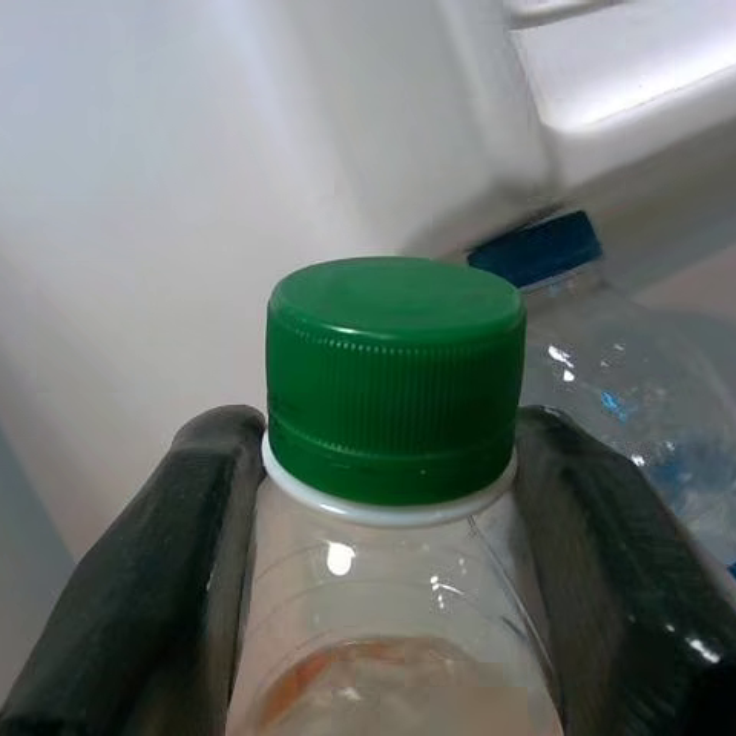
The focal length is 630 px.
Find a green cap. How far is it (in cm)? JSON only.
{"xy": [394, 353], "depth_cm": 6.3}
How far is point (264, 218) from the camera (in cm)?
14.6
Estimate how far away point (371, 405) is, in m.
0.07
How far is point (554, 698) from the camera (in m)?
0.07
